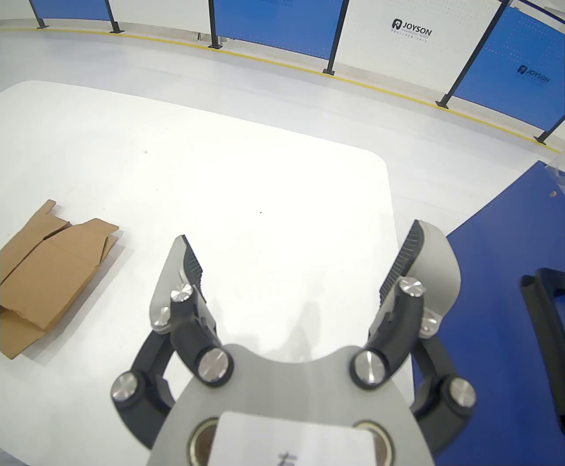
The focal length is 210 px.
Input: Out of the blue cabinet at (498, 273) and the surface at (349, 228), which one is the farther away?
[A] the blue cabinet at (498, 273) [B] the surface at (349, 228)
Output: [B] the surface at (349, 228)
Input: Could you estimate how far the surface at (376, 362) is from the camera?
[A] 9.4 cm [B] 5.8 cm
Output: [B] 5.8 cm
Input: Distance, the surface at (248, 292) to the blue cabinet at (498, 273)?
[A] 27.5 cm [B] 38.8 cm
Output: [A] 27.5 cm
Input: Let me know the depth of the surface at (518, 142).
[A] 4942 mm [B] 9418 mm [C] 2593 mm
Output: [C] 2593 mm
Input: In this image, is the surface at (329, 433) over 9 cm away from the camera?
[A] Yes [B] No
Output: [B] No
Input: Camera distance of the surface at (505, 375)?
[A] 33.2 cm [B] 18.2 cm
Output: [B] 18.2 cm
